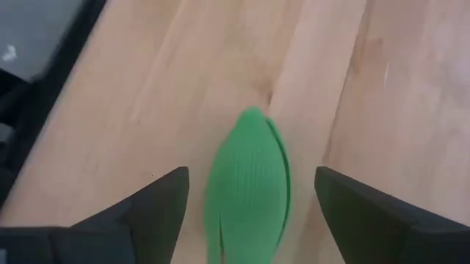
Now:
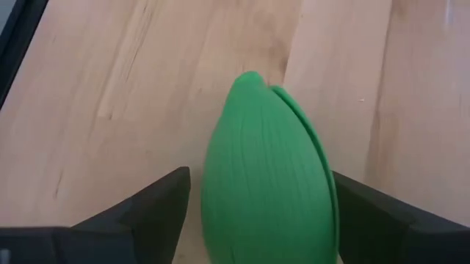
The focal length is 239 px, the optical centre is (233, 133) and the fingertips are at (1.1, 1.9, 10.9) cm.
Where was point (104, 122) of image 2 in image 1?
[134, 126]
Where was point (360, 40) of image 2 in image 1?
[325, 85]
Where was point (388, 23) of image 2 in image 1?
[346, 73]
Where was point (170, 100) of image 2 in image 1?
[184, 115]
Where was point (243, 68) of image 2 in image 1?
[240, 96]
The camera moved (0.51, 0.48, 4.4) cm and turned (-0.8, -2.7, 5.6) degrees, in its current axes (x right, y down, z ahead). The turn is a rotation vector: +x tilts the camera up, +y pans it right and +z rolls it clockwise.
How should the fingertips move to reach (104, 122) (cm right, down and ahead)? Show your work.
In image 1: (134, 126)
Lens distortion: small
Without the rotation = (134, 126) rotated by (0.8, 2.7, -5.6) degrees = (147, 132)
Shift in x = 147 - 104 = 43 px
Pixels from centre = 147 - 233 = -86 px
Depth = (focal length * move right - pixels from centre * move ahead) / shift = (239 * 0.51 - (-86) * 4.4) / 43 = (121.89 - (-378.4)) / 43 = 500.29 / 43 = 11.6 cm
Right of the camera = (x - centre x) * depth / focal length = (104 - 233) * 11.6 / 239 = -6.3 cm
Down from the camera = (y - centre y) * depth / focal length = (122 - 133) * 11.6 / 239 = -0.5 cm
From the fingertips = (right, down, depth) - fingertips = (-6.3, -0.5, 11.6) - (1.1, 1.9, 10.9) = (-7.4, -2.4, 0.7) cm
Between the fingers? no
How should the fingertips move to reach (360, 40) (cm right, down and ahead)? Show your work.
In image 1: (325, 85)
Lens distortion: small
Without the rotation = (325, 85) rotated by (0.8, 2.7, -5.6) degrees = (333, 71)
Shift in y = 71 - 40 = 31 px
Pixels from centre = 71 - 133 = -62 px
Depth = (focal length * move down - pixels from centre * move ahead) / shift = (239 * 0.48 - (-62) * 4.4) / 31 = (114.72 - (-272.8)) / 31 = 387.52 / 31 = 12.5 cm
Right of the camera = (x - centre x) * depth / focal length = (360 - 233) * 12.5 / 239 = 6.6 cm
Down from the camera = (y - centre y) * depth / focal length = (40 - 133) * 12.5 / 239 = -4.9 cm
From the fingertips = (right, down, depth) - fingertips = (6.6, -4.9, 12.5) - (1.1, 1.9, 10.9) = (5.5, -6.8, 1.6) cm
Between the fingers? no
